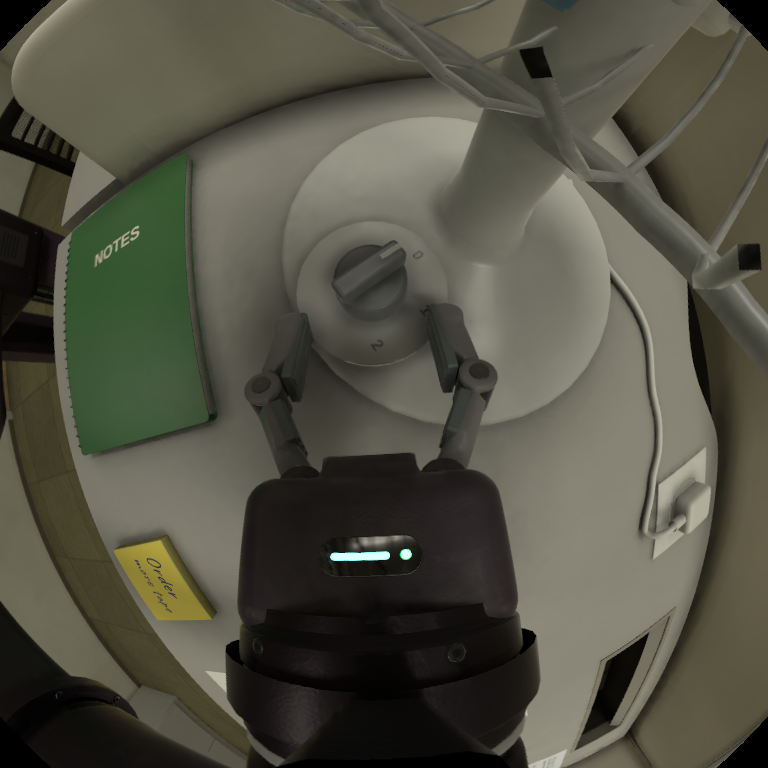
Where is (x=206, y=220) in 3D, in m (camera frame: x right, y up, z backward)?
(-0.124, 0.114, -0.168)

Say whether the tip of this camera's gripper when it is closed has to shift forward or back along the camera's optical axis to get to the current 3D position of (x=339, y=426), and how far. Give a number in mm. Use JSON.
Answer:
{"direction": "forward", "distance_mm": 51}

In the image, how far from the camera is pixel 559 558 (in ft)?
0.564

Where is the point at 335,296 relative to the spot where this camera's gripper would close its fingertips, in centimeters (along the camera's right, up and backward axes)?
(-1.6, 1.9, -1.4)

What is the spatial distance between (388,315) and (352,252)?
3.1 centimetres

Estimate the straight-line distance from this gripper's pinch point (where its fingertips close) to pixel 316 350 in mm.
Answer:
48

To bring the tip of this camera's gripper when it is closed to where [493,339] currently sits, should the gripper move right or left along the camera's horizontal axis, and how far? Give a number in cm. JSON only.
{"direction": "right", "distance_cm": 5.9}

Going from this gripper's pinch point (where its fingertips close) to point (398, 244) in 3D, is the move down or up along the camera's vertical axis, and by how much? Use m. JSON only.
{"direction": "up", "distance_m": 0.032}

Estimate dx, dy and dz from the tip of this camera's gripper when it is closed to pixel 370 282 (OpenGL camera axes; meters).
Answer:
(0.001, 0.018, 0.009)

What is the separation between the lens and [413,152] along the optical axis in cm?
14.0

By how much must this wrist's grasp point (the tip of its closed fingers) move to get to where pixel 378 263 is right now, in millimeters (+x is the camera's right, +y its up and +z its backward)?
(4, 24, 12)

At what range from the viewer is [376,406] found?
17.0 cm

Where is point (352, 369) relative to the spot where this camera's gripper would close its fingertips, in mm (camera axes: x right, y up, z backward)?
(-10, -12, -35)

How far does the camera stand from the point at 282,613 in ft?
0.131

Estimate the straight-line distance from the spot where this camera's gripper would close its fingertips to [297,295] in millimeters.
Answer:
42

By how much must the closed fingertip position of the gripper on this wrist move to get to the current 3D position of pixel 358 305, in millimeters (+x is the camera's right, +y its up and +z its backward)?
(-4, 11, 1)

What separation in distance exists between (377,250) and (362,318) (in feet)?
0.101

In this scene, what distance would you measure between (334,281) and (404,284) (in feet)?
0.094

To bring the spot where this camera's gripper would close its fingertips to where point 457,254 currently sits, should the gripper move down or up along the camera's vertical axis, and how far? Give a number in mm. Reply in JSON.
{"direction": "up", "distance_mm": 40}

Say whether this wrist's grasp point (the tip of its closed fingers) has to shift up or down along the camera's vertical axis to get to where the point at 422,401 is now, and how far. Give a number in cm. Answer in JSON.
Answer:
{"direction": "down", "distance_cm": 2.9}
